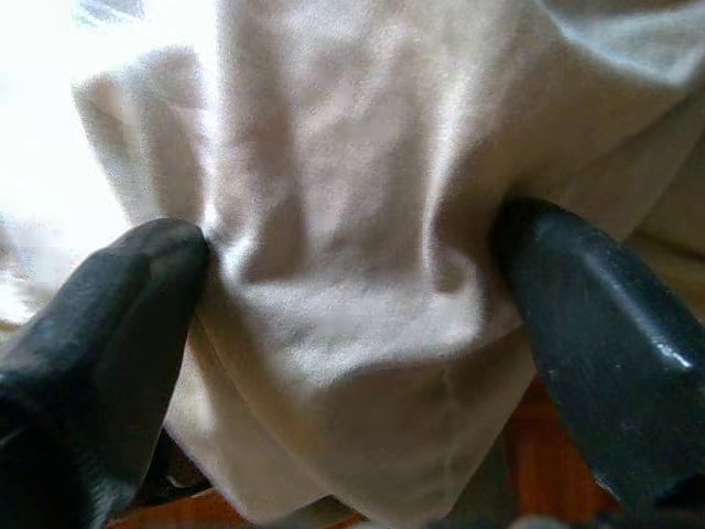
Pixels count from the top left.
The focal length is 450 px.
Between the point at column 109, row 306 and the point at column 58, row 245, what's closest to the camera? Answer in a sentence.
Between the point at column 109, row 306 and the point at column 58, row 245, the one closer to the camera is the point at column 109, row 306.
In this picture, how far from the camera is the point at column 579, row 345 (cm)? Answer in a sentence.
The point at column 579, row 345 sits 7 cm from the camera.
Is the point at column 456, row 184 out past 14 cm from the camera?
No
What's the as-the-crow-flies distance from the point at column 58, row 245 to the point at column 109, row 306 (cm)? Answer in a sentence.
Taking depth into account, the point at column 58, row 245 and the point at column 109, row 306 are 7 cm apart.
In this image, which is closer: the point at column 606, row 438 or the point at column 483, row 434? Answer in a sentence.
The point at column 606, row 438 and the point at column 483, row 434 differ in depth, and the closer of them is the point at column 606, row 438.
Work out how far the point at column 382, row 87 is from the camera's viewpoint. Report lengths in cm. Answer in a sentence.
The camera sees the point at column 382, row 87 at a depth of 8 cm.
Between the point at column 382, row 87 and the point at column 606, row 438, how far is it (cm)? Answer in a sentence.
The distance of the point at column 606, row 438 from the point at column 382, row 87 is about 7 cm.
